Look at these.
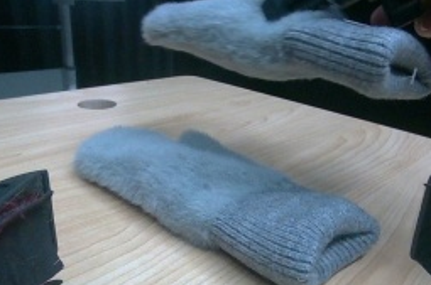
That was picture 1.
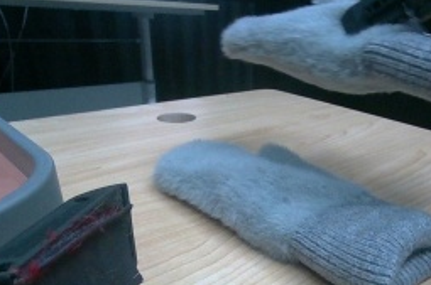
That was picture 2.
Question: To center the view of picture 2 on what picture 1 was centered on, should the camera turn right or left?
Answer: right

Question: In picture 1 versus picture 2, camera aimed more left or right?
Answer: right

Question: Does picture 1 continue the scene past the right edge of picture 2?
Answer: yes

